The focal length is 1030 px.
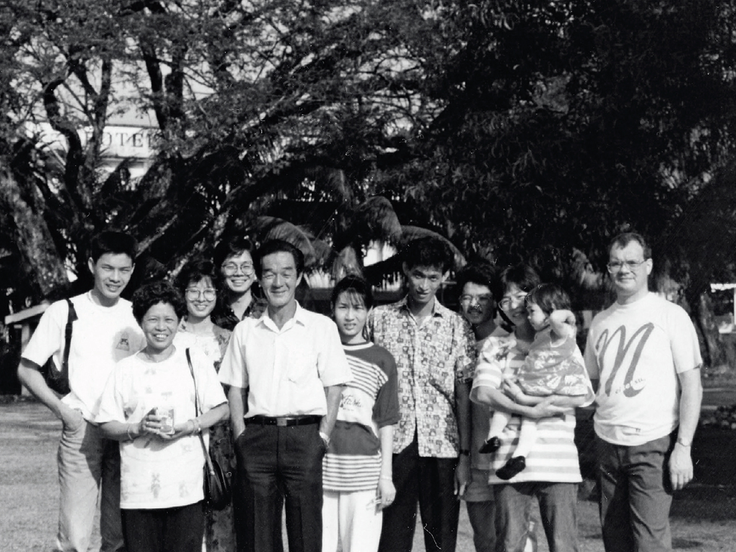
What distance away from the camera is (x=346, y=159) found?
16997mm

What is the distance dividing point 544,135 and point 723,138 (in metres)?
1.89

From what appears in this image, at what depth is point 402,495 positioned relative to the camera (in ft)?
17.1

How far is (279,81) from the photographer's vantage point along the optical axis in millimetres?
16580

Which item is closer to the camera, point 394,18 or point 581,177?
point 581,177

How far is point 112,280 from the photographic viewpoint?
5209mm

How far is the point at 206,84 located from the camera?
16395mm

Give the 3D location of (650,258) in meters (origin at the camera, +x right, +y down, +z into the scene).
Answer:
(1.35, -0.09, 4.92)

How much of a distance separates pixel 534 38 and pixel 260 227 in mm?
7203

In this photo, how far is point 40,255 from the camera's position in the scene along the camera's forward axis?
20.3m

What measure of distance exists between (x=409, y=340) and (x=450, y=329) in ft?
0.72

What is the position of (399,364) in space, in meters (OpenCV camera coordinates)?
(0.16, 0.46, 5.33)

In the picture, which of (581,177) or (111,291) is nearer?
(111,291)

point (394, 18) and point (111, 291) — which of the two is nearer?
point (111, 291)

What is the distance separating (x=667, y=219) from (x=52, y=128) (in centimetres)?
1347

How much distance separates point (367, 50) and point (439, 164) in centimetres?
530

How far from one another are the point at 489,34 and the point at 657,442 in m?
7.73

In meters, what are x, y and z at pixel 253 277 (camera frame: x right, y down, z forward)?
(-0.62, 0.01, 5.54)

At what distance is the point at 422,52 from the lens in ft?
51.3

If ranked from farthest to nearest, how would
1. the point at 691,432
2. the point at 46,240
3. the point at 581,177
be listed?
the point at 46,240 > the point at 581,177 > the point at 691,432

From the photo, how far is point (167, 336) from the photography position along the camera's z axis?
4.90 meters

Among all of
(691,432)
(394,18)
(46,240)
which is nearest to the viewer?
(691,432)

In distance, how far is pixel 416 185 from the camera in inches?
486
